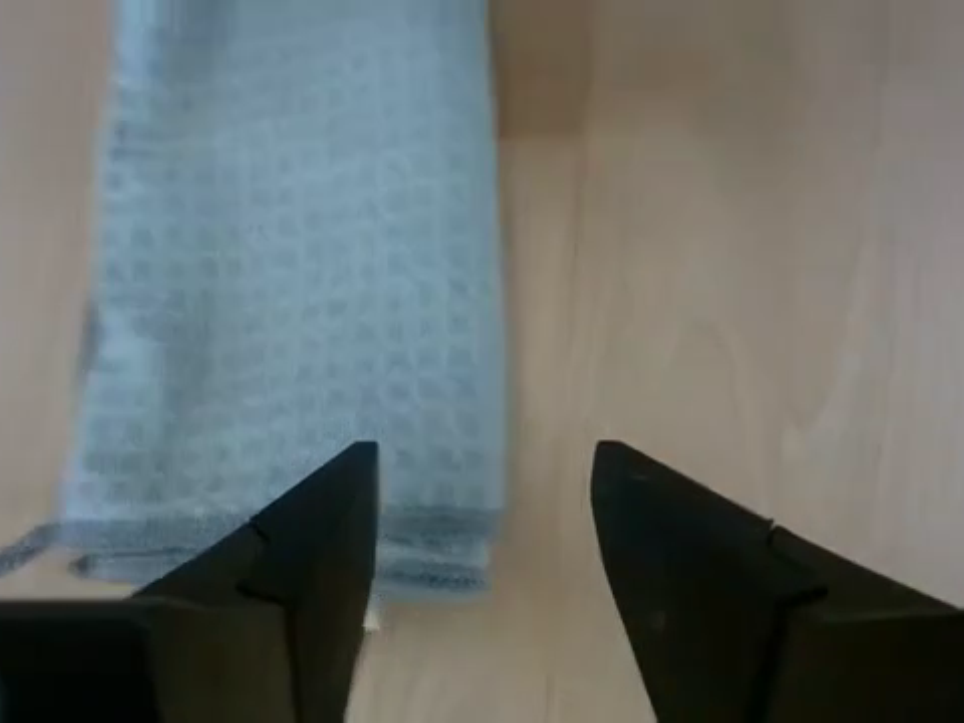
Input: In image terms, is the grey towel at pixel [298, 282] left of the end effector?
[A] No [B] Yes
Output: [B]
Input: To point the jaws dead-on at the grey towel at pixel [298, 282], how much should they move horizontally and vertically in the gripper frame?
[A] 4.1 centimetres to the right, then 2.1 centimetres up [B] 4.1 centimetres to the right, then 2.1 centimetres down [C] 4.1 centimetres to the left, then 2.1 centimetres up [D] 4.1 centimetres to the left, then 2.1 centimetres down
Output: [C]
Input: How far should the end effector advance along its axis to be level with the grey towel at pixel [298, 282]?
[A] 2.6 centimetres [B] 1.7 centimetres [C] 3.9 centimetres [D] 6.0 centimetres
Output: [D]
